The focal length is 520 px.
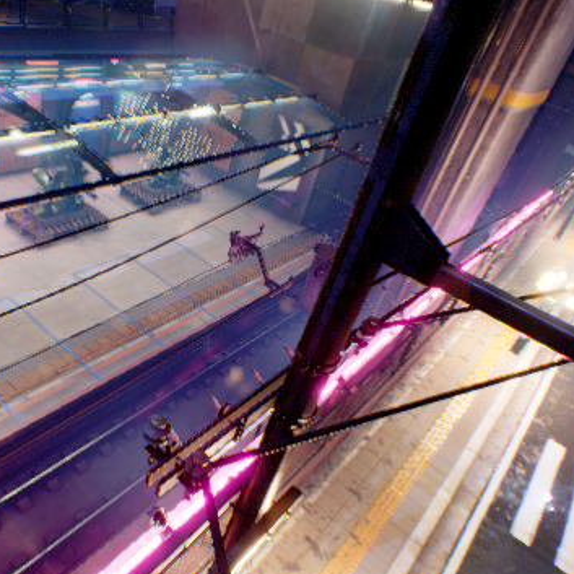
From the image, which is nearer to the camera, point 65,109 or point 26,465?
point 26,465

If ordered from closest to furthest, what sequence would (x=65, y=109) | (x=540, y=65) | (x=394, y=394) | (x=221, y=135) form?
(x=394, y=394), (x=540, y=65), (x=65, y=109), (x=221, y=135)

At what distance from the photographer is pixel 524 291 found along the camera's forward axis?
17219 millimetres

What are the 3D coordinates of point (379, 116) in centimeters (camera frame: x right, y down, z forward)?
(521, -1009, 3258)

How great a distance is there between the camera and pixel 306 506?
8.29 m

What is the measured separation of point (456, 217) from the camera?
1655 cm

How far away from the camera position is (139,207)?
27.7 metres

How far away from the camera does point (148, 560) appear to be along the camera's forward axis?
276 cm

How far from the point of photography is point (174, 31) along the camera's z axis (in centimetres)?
3171

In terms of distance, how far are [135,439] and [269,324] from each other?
921 centimetres

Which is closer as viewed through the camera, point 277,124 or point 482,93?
point 482,93

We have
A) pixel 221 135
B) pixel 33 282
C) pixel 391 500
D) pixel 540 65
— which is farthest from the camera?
pixel 221 135

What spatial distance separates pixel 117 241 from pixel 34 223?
151 inches

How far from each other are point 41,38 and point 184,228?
11529 millimetres

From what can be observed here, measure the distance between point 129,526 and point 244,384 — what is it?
8.29 m

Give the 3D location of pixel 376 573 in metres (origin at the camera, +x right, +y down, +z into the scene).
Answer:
(1.27, 4.23, 7.73)

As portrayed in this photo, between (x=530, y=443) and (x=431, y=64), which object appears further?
(x=530, y=443)

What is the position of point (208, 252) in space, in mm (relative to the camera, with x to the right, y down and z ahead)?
(-4045, -1685, 25801)

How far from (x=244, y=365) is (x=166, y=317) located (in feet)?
12.5

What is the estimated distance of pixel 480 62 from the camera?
1483 cm

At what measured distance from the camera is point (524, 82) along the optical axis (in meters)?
14.5

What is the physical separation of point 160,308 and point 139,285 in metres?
1.70

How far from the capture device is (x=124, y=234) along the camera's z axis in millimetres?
24962
